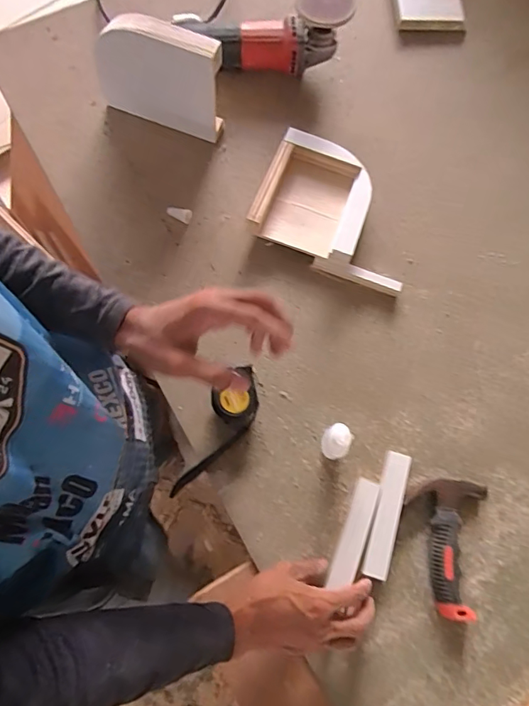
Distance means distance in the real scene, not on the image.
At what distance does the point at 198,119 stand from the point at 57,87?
0.787 ft

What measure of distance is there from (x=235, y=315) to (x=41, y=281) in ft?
0.603

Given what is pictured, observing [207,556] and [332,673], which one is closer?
[332,673]

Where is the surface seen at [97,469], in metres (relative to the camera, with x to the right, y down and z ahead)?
(-0.151, 0.106, 0.436)

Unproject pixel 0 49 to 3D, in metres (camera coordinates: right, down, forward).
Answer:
(-0.401, -0.461, 0.733)

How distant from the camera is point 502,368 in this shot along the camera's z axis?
2.146ft

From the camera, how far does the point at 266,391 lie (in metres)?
0.631

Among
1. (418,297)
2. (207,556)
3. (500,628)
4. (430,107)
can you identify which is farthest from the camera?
(207,556)

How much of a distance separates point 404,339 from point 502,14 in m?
0.746

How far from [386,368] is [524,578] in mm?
301

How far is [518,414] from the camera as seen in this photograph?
25.11 inches

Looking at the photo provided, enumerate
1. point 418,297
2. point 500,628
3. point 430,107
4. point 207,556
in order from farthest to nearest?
point 207,556, point 430,107, point 418,297, point 500,628

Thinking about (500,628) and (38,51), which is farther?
(38,51)

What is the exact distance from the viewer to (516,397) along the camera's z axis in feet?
2.115

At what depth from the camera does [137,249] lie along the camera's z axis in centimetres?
67.9

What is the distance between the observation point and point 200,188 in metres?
0.709

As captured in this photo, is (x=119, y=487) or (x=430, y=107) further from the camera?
(x=430, y=107)

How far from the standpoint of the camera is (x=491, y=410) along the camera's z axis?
637 mm

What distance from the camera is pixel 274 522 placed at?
0.587m

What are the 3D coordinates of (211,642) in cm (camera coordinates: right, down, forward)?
(-4.9, 26.9, 44.7)

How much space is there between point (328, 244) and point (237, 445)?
0.296 m

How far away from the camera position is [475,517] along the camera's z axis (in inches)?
23.56

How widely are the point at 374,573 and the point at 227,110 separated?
0.685m
